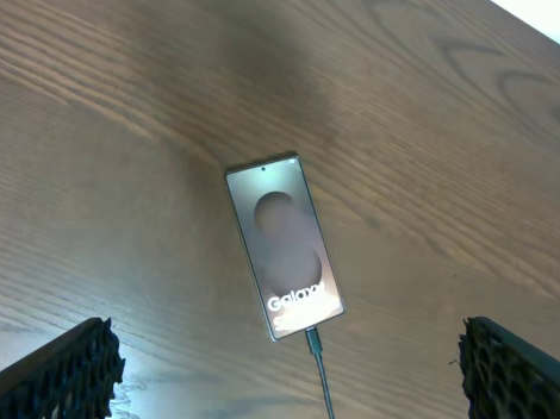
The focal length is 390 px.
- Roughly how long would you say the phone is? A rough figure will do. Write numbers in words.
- six inches
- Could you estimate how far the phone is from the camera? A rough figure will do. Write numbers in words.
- fourteen inches
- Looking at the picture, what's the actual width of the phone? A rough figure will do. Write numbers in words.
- three inches
